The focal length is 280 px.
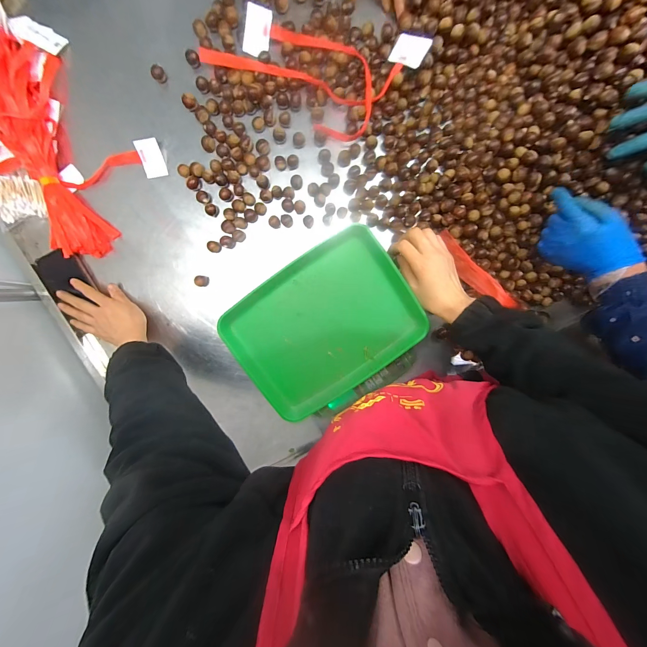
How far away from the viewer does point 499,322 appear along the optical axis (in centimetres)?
35.8

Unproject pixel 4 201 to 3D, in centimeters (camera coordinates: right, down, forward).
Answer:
(-57.5, -22.0, 49.9)

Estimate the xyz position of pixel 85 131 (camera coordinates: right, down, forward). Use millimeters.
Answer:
(-439, -355, 511)

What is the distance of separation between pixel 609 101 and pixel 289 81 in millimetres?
511

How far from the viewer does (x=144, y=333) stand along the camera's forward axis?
1.677ft

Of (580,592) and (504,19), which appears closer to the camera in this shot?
(580,592)

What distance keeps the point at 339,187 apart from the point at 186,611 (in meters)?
0.578

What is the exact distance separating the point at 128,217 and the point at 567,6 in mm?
826

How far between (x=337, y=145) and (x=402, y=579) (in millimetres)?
600

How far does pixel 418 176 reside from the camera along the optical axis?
0.509 meters

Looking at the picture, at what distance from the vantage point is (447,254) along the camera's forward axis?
0.420 metres

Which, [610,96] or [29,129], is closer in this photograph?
[610,96]

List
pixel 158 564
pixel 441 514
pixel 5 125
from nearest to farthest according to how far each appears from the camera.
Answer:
1. pixel 441 514
2. pixel 158 564
3. pixel 5 125

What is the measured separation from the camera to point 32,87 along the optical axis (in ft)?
1.595

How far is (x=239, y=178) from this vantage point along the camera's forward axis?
0.515 metres

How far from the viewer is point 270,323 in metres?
0.463

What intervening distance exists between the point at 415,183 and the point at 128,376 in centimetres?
57.6

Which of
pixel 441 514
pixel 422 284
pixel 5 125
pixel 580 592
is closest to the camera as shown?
pixel 580 592

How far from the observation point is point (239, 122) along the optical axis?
50.4 cm

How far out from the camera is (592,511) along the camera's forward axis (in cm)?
15.3

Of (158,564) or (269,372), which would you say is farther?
(269,372)

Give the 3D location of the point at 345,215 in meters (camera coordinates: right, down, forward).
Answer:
(0.043, -0.208, 0.533)

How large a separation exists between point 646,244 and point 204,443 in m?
0.821
